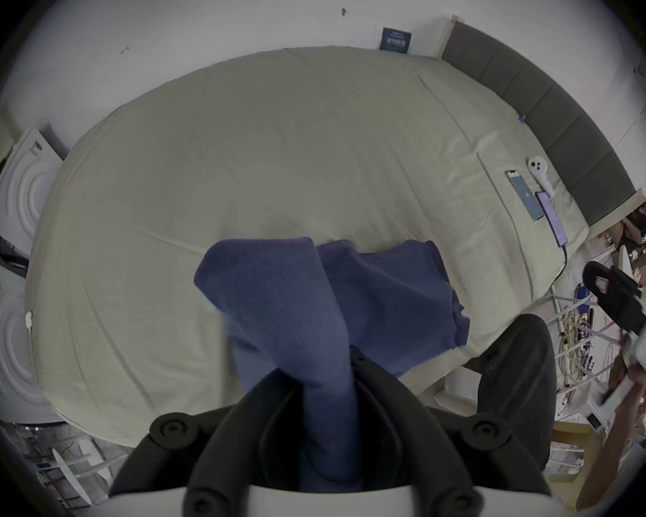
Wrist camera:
Query: Give the depth of pixel (176, 284) relative to the camera. Give it in cm.
Result: 22.9 centimeters
Query: Give the depth of pixel (200, 201) relative to the camera. Give it in cm.
Result: 27.1 centimeters
Query: Give the depth of pixel (215, 335) relative to the camera. Give it in cm.
Result: 21.4 centimeters
Query: Give the depth of pixel (204, 151) relative to the camera. Give it in cm.
Result: 30.7 centimeters
Query: Give the depth of pixel (309, 215) relative to the camera. Give it in cm.
Result: 27.2 centimeters
Query: Give the depth of pixel (375, 173) relative to the camera. Give it in cm.
Result: 30.5 centimeters
Query: distance from camera to pixel (263, 200) in cm?
Result: 27.6 centimeters
